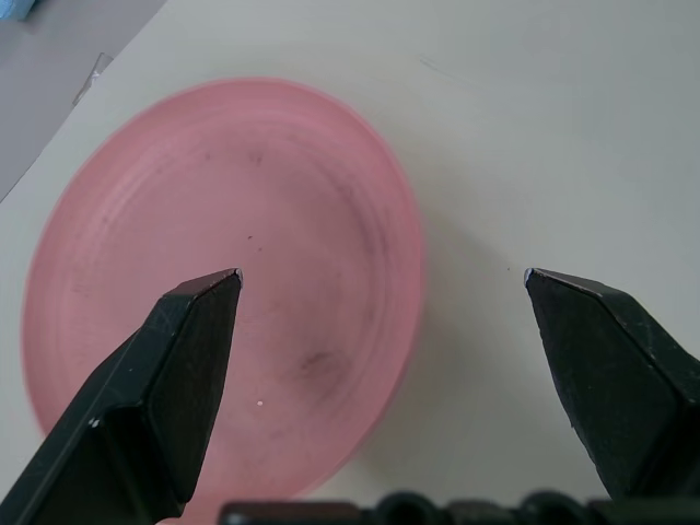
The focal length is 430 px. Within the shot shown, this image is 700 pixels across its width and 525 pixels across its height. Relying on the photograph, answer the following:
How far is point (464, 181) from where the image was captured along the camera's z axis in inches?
7.41

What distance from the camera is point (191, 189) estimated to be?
230mm

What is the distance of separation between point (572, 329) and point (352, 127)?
0.145 meters

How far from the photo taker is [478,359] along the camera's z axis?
16.6cm

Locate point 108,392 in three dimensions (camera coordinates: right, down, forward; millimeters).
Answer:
(-34, 18, 60)

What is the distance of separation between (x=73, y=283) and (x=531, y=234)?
0.770 feet

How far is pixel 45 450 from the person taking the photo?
5.6 centimetres

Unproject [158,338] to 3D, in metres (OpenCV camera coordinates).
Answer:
(-0.030, 0.012, 0.068)

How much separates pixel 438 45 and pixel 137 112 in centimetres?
17.8

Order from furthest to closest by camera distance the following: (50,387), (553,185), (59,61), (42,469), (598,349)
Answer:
(59,61)
(50,387)
(553,185)
(598,349)
(42,469)

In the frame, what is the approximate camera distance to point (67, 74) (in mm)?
289

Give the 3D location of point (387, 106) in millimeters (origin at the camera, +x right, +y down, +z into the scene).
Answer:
(19, -76, 208)

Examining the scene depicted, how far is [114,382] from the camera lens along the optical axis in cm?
6.2

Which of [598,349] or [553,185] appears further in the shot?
[553,185]

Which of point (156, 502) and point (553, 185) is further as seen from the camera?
point (553, 185)

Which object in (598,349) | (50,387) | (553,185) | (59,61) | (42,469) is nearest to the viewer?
(42,469)

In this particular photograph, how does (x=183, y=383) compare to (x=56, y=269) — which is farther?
(x=56, y=269)

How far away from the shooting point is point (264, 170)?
0.714ft

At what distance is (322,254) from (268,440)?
8.3 cm

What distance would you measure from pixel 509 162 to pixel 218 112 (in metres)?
0.150

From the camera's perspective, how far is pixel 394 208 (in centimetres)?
18.6

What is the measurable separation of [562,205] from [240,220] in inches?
5.79

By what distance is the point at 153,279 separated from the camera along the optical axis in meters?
0.223
